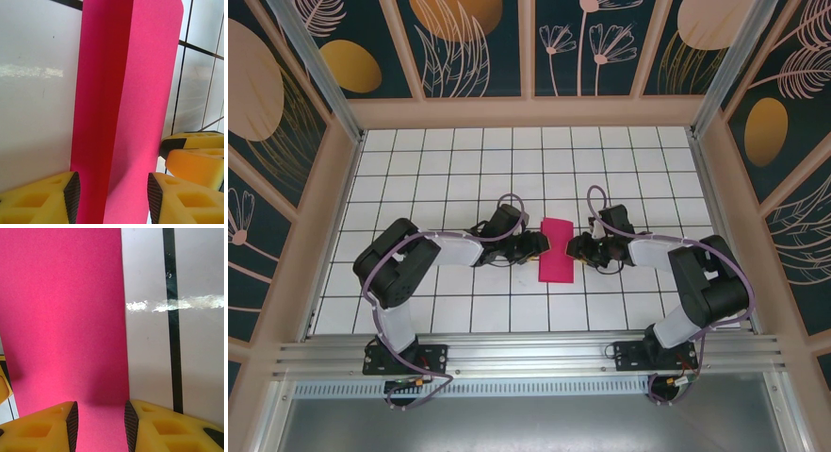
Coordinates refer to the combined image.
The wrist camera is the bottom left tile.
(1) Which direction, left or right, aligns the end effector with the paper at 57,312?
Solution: Hmm, left.
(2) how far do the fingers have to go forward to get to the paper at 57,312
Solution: The paper at 57,312: 3.5 cm.
